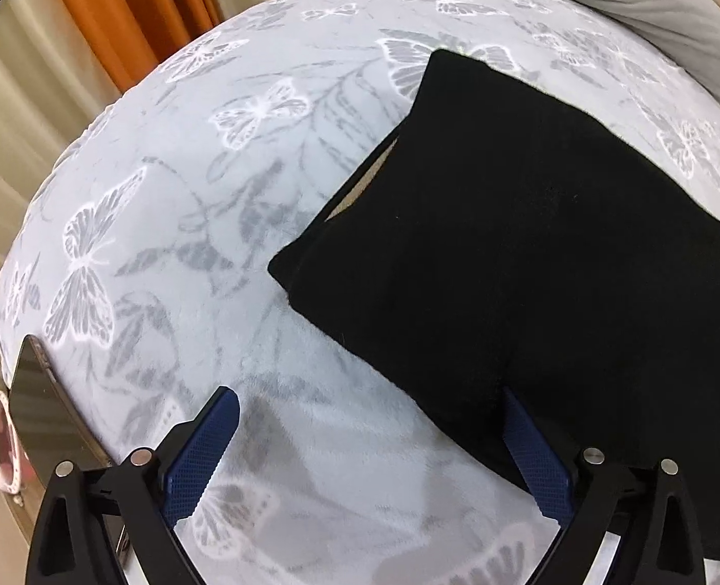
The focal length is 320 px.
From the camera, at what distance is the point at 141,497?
0.048m

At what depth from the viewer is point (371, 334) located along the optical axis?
11.8cm

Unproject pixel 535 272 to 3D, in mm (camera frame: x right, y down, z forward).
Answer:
(69, -8, 112)

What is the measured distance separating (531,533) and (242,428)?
130 millimetres

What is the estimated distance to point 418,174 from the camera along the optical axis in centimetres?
12.7

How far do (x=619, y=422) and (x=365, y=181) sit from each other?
6.42 inches

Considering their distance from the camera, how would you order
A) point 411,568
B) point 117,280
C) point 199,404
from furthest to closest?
1. point 117,280
2. point 199,404
3. point 411,568

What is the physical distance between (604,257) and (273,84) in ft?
0.767

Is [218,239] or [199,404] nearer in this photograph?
[199,404]

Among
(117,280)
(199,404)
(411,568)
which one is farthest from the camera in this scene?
(117,280)

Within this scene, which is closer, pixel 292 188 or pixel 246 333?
pixel 246 333

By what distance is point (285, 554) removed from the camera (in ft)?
0.311

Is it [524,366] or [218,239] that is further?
[218,239]

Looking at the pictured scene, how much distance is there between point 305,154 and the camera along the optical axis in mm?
159

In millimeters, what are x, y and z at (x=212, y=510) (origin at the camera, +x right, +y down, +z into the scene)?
(-64, 93, 102)

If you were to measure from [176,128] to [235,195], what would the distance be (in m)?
0.106

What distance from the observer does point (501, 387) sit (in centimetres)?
10.2

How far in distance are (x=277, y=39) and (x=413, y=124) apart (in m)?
0.213

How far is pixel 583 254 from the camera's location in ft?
0.370

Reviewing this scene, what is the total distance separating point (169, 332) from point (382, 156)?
13.7cm

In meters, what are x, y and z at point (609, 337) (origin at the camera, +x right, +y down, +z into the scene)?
(0.106, 0.018, 0.103)

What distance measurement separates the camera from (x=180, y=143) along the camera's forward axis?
0.178 meters

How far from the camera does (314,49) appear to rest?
8.16 inches
